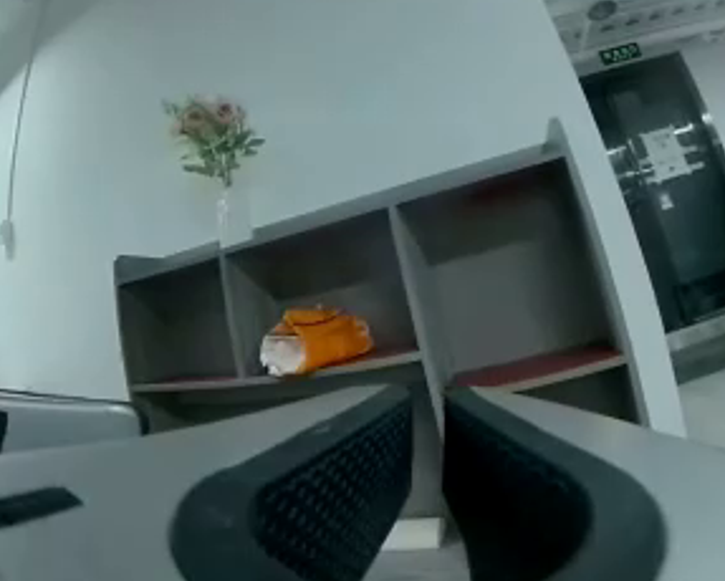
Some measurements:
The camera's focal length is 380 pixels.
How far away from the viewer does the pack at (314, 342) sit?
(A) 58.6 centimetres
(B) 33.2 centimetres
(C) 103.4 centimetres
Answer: (A)
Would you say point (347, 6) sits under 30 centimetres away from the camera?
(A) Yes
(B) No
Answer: (B)
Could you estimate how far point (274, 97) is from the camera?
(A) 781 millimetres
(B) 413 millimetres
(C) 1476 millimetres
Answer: (A)
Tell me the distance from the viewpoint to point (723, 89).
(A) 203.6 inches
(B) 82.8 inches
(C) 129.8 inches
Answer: (B)
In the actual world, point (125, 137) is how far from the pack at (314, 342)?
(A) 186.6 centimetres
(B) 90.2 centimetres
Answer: (B)
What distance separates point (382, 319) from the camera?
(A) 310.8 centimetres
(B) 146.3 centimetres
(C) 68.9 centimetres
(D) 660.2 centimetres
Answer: (C)
